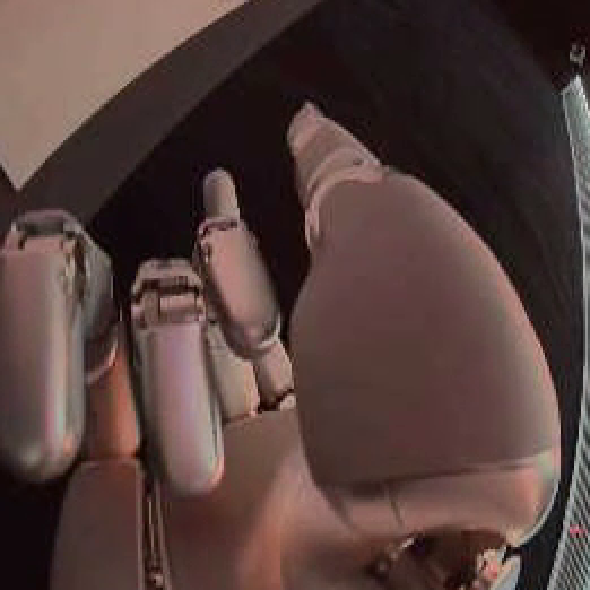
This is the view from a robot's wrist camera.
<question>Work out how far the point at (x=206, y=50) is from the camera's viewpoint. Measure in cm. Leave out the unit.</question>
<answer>29.0</answer>
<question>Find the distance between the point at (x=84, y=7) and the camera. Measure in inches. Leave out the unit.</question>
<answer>4.8</answer>
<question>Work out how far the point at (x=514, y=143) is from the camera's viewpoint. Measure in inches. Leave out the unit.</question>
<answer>50.1</answer>
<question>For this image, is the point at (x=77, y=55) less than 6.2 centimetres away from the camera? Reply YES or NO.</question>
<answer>NO.</answer>
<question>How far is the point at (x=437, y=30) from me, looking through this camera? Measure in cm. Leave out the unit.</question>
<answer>127.2</answer>
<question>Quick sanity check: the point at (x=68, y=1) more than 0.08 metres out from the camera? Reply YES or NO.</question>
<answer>YES.</answer>
